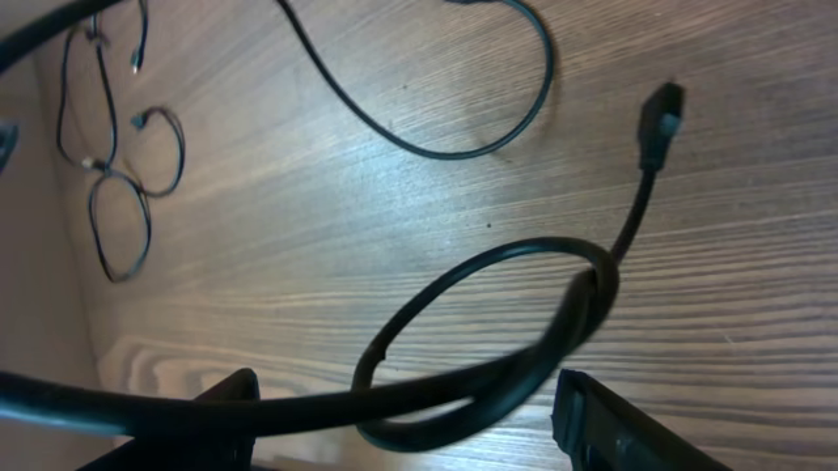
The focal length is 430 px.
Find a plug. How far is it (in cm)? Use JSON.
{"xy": [650, 131], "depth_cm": 27.4}
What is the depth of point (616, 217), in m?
0.294
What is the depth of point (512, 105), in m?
0.322
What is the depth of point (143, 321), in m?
0.657
